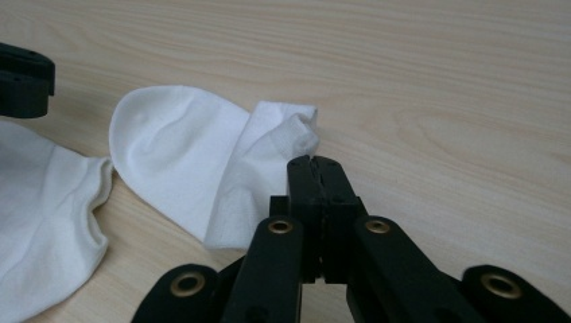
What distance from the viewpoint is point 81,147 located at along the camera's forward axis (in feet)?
0.646

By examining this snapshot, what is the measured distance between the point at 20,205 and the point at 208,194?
118 millimetres

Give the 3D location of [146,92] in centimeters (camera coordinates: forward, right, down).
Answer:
(18.8, -8.9, -4.5)

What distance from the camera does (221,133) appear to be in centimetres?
18.3

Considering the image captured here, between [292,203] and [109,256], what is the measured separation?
0.127m

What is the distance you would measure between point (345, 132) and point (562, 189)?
111 millimetres

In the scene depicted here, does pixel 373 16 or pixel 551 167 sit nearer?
pixel 551 167

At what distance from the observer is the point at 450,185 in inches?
6.02

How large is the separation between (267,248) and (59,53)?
0.303 m

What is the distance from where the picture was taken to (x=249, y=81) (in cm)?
21.2

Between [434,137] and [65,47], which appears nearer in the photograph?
[434,137]

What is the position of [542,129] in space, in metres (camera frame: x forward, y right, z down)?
(0.164, 0.145, -0.018)

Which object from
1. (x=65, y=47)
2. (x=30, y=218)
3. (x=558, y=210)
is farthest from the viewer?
(x=65, y=47)

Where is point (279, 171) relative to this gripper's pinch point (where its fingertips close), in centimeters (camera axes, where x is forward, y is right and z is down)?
(2.0, -1.1, -0.2)

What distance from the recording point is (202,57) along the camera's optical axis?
0.767 feet

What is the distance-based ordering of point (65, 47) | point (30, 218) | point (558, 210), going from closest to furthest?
point (558, 210) → point (30, 218) → point (65, 47)

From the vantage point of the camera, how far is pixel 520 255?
131mm

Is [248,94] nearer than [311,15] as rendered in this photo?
Yes

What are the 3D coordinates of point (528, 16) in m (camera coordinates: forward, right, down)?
(0.216, 0.181, -0.107)

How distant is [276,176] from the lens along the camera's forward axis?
0.131 m

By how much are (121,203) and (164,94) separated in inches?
2.91

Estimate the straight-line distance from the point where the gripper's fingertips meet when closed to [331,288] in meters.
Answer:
0.057

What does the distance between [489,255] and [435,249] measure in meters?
0.023

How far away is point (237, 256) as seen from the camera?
0.137 meters

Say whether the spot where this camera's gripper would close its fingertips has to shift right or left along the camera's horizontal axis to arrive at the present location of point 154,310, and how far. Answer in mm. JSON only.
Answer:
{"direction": "left", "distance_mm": 31}

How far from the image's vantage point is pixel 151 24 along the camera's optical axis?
26.9cm

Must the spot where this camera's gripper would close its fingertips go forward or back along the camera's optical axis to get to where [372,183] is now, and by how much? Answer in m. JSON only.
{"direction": "forward", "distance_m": 0.046}
